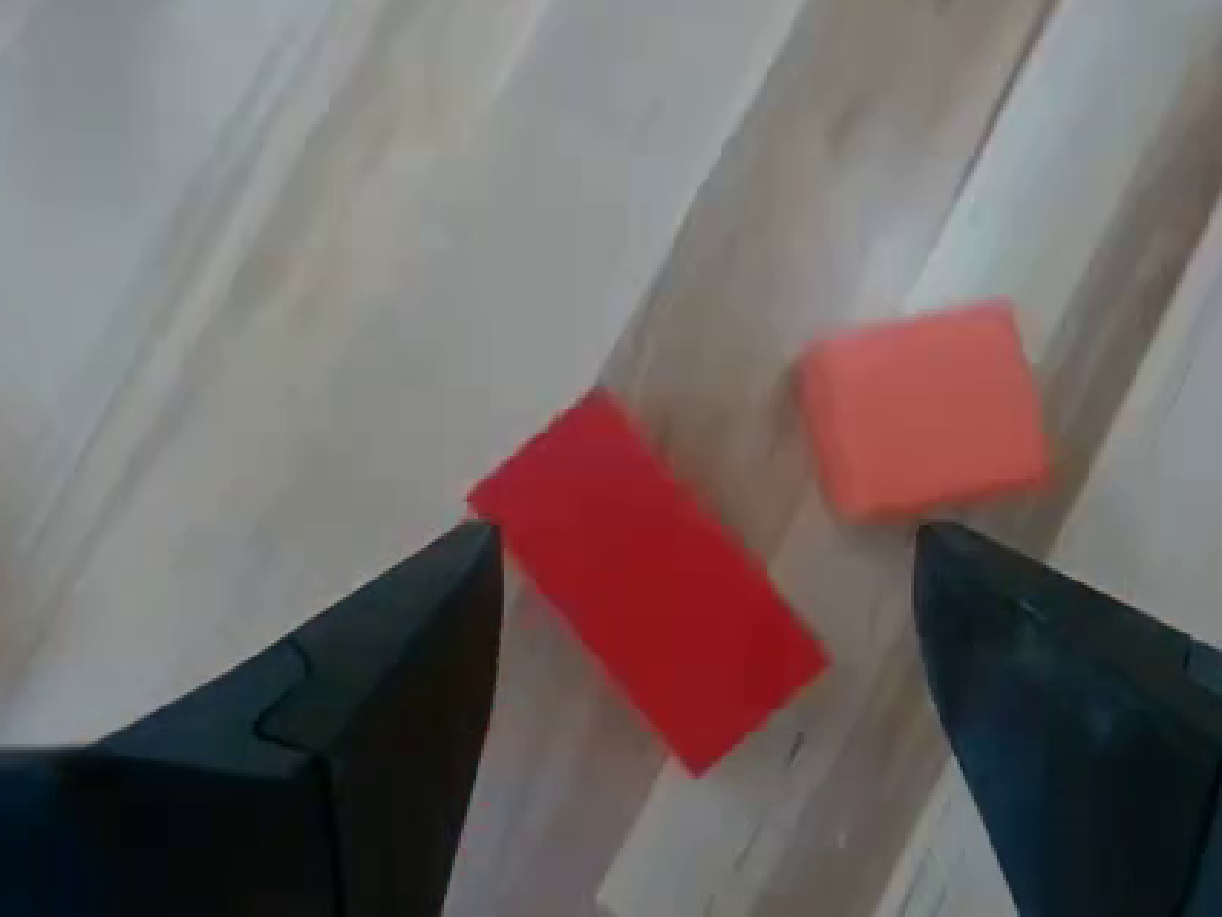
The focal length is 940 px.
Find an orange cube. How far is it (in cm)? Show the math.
Position in the image: (923, 410)
Endpoints: (808, 437), (1040, 390)
Apparent size = √((1040 - 808)² + (437 - 390)²) = 237 px
Actual size ≈ 3.6 cm
Depth = focal length × actual size / apparent size = 940 × 3.6 / 237 = 14.3 cm
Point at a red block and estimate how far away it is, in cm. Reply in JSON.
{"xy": [644, 581], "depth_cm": 15.3}
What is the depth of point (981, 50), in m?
0.181
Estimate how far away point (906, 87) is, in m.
0.180
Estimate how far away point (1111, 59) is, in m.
0.181
